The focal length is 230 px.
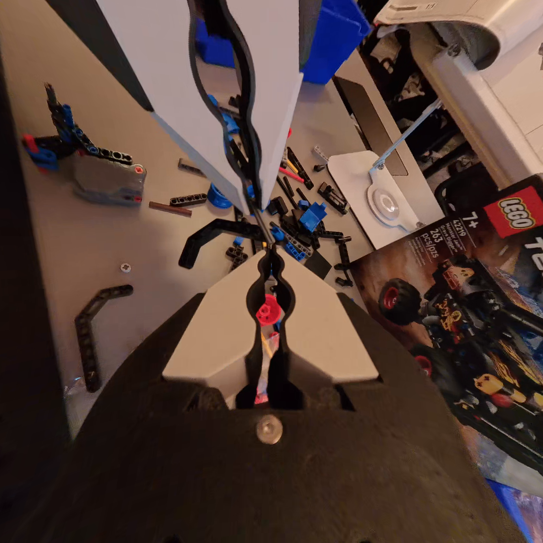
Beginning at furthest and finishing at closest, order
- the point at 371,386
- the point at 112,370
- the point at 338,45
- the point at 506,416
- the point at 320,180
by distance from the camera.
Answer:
the point at 338,45 → the point at 320,180 → the point at 506,416 → the point at 112,370 → the point at 371,386

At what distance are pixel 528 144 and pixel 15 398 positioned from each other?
474 millimetres

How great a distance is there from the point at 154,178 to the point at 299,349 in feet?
0.793

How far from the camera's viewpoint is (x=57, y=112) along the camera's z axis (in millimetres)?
179

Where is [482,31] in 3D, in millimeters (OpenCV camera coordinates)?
(206, -234, 222)

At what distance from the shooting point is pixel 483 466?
0.233m

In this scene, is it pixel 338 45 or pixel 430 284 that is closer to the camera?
pixel 430 284

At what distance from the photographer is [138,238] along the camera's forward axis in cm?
20.9

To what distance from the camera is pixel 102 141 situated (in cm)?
22.3

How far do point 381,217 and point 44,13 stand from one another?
1.580 ft

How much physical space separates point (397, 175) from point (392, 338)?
50.9 cm

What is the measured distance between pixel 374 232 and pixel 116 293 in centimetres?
35.8

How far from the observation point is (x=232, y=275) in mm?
105

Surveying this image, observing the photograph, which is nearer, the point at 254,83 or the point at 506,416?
the point at 254,83

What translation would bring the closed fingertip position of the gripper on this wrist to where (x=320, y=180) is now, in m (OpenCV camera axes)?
(0.077, -0.129, 0.206)

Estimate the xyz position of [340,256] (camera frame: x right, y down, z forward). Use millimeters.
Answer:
(97, -22, 320)

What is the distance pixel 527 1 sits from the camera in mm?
199

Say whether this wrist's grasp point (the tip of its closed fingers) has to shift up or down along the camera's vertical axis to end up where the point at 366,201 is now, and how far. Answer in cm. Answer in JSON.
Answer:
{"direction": "up", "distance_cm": 10.4}

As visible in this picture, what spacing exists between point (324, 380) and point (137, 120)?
313mm

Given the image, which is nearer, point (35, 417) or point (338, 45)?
point (35, 417)

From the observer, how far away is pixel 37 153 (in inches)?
6.63

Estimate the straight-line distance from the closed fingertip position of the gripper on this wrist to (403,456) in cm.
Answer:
12.2

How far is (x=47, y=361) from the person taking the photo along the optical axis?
0.150 metres

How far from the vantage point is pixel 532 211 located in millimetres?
171

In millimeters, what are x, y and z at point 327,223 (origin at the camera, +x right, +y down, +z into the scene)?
(81, -70, 332)

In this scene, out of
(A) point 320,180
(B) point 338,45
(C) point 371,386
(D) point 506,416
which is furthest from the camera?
(B) point 338,45

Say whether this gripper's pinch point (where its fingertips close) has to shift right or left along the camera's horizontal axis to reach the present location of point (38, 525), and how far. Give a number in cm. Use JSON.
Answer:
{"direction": "left", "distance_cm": 4.1}
